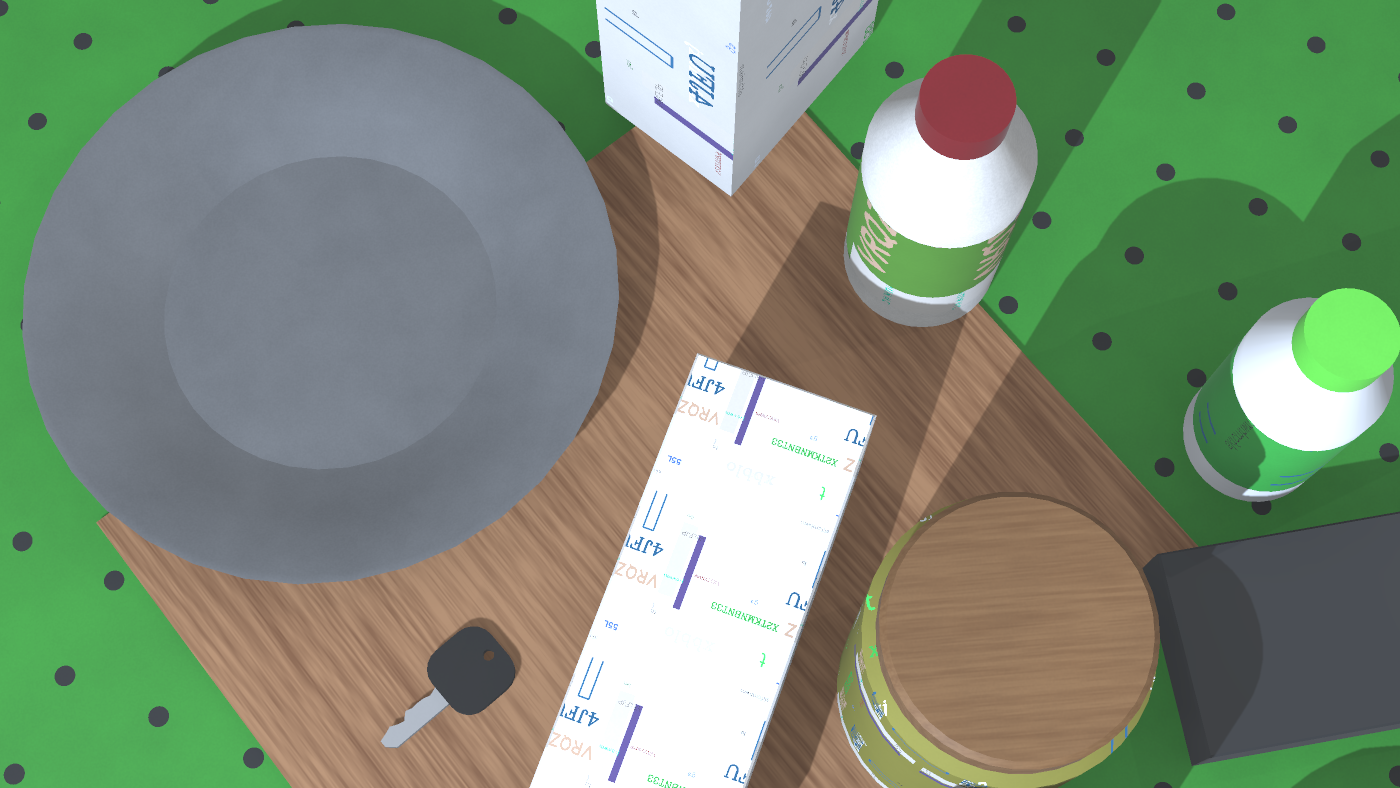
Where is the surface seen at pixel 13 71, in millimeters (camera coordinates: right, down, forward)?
(-265, -124, 753)

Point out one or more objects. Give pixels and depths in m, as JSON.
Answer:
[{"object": "plate", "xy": [320, 304], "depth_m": 0.718}, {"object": "bottle", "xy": [939, 192], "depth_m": 0.622}]

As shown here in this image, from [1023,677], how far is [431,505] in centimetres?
23.1

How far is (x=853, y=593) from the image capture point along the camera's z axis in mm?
691

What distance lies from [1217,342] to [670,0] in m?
0.247

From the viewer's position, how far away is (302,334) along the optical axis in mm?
715

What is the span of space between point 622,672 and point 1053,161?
0.271 meters

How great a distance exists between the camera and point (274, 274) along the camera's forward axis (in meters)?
0.722

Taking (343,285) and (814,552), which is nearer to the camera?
(814,552)

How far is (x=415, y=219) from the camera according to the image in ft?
2.390

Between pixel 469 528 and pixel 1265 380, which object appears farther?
pixel 469 528

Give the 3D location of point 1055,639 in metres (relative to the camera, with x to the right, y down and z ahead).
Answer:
(0.101, 0.070, 0.557)

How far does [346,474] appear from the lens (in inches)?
27.48

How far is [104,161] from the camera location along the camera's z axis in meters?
0.718

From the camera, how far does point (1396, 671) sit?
0.659m

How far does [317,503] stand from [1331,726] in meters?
0.356

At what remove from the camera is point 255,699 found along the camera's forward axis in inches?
26.74

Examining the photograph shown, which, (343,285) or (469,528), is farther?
(343,285)
